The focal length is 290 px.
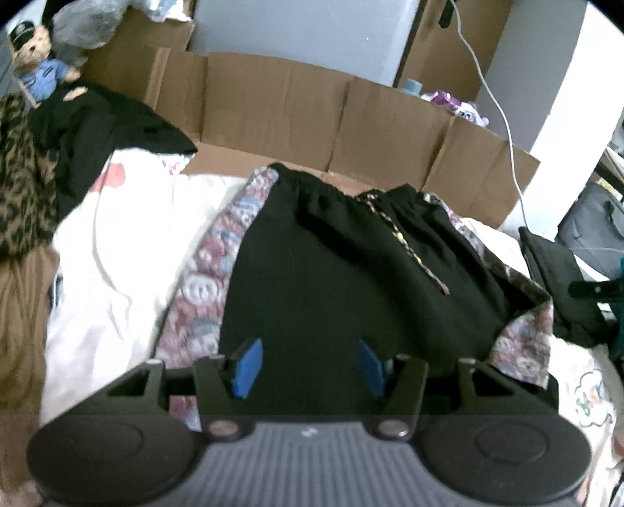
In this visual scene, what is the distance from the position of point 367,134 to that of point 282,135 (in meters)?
0.19

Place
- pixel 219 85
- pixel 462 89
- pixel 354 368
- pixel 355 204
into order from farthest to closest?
1. pixel 462 89
2. pixel 219 85
3. pixel 355 204
4. pixel 354 368

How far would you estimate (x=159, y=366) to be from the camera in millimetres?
86

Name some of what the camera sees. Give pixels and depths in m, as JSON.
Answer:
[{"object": "bed", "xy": [117, 281], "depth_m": 0.268}]

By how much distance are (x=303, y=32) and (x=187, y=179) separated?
0.41 meters

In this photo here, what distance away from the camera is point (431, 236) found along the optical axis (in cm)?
43.5

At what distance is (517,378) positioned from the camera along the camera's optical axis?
26.6 centimetres

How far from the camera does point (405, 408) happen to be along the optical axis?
6.7 cm

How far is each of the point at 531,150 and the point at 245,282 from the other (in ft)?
2.12

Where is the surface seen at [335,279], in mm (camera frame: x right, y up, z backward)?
(35, -6, -334)

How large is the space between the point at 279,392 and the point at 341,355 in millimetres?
72

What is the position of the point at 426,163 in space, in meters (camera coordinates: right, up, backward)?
(0.264, 0.243, -0.553)

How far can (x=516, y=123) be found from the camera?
1.514ft

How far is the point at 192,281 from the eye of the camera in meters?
0.28

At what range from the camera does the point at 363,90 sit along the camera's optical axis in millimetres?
487

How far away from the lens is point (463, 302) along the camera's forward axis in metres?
0.36

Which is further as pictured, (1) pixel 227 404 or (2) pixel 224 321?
(2) pixel 224 321

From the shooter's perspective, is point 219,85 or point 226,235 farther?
point 219,85
